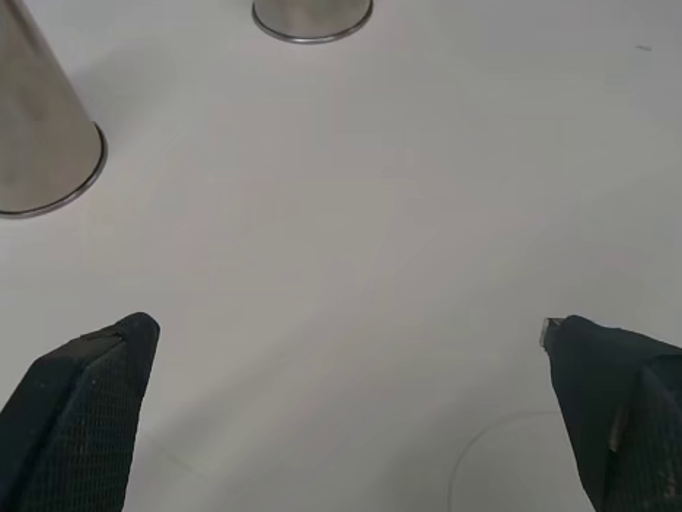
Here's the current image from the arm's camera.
Input: What's the range from the camera to pixel column 0, row 15?
Output: About 181 mm.
Input: Check whether pixel column 293, row 371 lies at a greater depth than pixel column 102, row 409. Reply YES or NO.
Output: YES
Input: Is the distance from the camera to pixel column 448, row 485 greater than the distance to pixel column 99, row 505? Reply YES or NO.
Output: YES
Input: camera distance: pixel column 303, row 343 less than pixel column 671, row 502? Reply YES or NO.
Output: NO
Input: dist pixel column 99, row 505 to pixel column 102, row 409?
Output: Around 12 mm.
